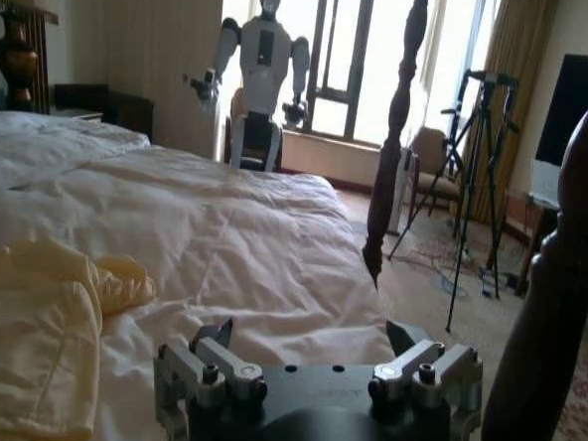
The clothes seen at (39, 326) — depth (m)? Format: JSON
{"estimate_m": 0.433}
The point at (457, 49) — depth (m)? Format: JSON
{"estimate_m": 4.320}
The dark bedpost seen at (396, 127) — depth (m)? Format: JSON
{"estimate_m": 1.268}
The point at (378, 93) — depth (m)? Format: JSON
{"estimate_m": 4.534}
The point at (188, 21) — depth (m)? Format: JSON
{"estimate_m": 3.255}
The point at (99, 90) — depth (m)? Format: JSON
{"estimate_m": 3.000}
